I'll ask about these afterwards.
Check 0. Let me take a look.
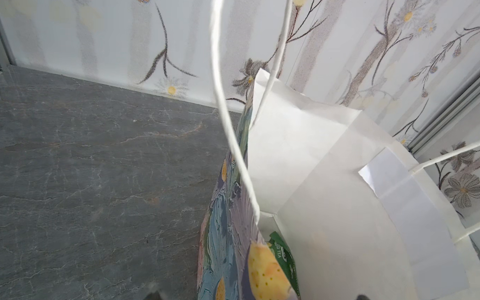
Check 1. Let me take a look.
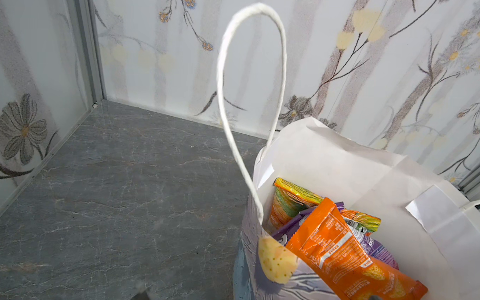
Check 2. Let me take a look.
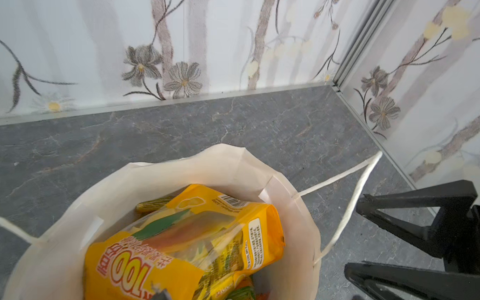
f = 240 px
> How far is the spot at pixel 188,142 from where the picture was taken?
~57.1cm
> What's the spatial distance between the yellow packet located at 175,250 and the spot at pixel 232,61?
~57.7cm
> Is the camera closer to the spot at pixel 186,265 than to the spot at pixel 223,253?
Yes
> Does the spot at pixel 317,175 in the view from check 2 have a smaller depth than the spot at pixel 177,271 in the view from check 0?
No
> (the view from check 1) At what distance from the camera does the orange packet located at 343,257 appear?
~20.5cm
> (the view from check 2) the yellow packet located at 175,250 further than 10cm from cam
Yes
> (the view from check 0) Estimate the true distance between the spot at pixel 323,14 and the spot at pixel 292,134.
~42.1cm
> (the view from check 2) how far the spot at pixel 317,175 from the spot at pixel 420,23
~50.4cm
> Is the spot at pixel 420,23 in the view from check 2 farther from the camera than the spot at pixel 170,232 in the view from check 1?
Yes
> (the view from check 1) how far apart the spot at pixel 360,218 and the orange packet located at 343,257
~7.8cm
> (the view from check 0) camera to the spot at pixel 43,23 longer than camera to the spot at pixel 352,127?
Yes
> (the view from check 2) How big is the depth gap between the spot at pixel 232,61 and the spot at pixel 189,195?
~40.5cm
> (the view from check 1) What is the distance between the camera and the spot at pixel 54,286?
~30.9cm
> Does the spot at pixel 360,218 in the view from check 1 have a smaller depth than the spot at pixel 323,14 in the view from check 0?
Yes
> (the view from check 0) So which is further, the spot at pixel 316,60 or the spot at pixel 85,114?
The spot at pixel 316,60
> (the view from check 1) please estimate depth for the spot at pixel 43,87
~47.2cm
